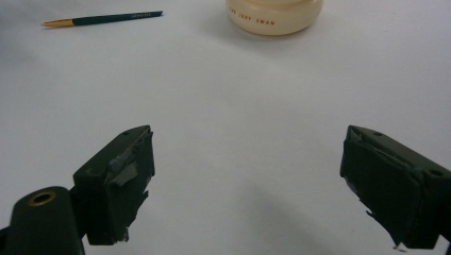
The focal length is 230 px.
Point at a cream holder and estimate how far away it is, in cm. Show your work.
Position in the image: (265, 17)
Opposite edges: (230, 17), (316, 17)
Apparent size = 316 − 230 = 86 px
Actual size ≈ 8.7 cm
Distance = focal length × actual size ÷ apparent size = 230 × 8.7 ÷ 86 = 23.3 cm
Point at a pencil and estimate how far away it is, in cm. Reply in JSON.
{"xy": [98, 19], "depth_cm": 27.9}
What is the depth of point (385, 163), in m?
0.071
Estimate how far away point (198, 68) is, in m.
0.220
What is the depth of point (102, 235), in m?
0.067
